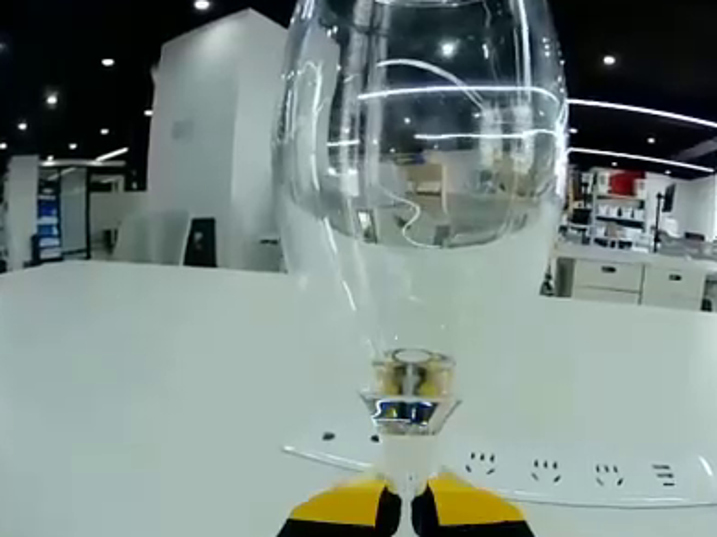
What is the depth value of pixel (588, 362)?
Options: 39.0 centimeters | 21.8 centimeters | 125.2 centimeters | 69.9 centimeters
39.0 centimeters
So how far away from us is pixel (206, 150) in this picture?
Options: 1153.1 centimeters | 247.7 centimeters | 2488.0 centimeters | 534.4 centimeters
247.7 centimeters
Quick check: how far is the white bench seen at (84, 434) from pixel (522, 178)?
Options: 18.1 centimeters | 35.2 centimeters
35.2 centimeters
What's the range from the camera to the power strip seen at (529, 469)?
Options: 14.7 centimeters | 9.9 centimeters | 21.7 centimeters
21.7 centimeters
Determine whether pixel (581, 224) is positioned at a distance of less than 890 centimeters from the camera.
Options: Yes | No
Yes
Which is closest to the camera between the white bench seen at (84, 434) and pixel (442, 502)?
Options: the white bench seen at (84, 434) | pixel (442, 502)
pixel (442, 502)
